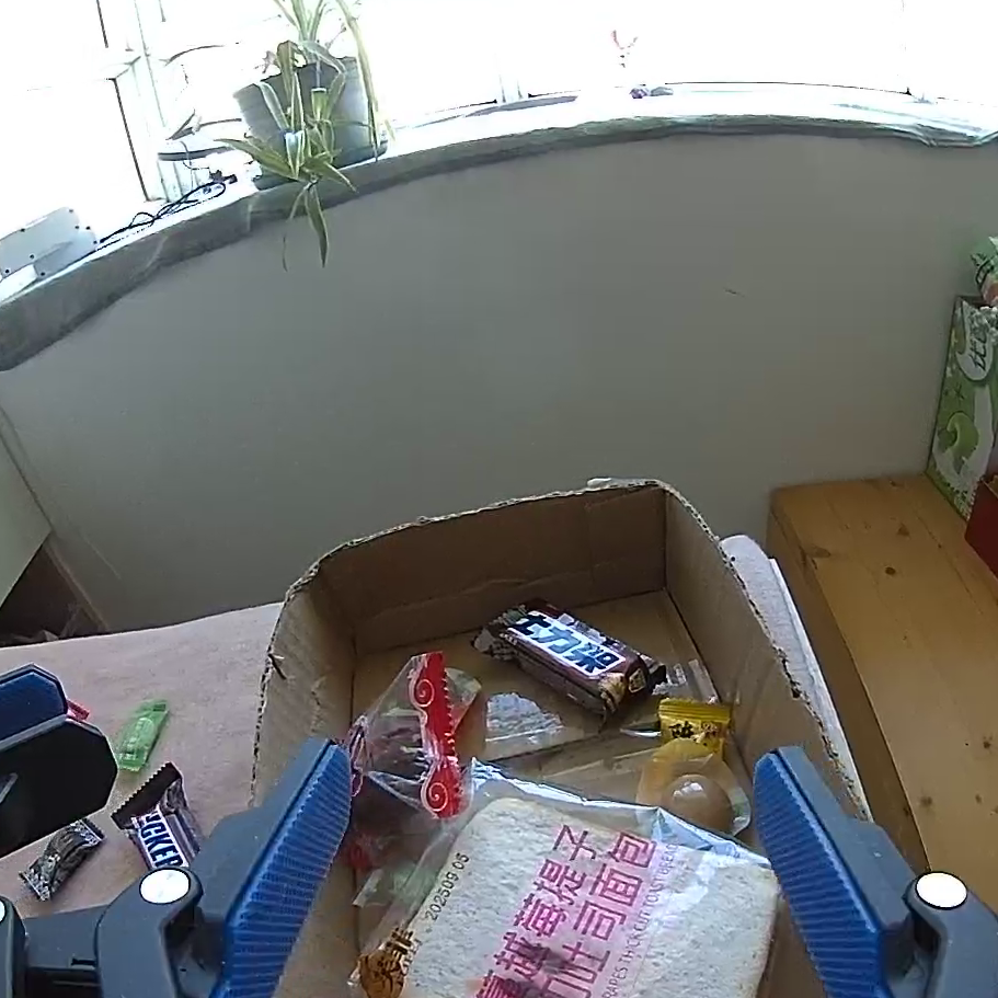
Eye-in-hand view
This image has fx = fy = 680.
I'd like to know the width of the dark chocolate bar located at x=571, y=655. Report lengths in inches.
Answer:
1.2 inches.
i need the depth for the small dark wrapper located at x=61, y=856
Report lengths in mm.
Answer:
240 millimeters.
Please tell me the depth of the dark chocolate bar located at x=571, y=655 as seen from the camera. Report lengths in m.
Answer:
0.266 meters.
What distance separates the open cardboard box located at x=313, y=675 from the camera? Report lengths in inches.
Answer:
10.6 inches.
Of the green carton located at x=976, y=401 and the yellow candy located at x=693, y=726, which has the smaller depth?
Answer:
The yellow candy.
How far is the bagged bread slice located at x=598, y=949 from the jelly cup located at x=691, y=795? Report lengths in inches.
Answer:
2.8 inches.
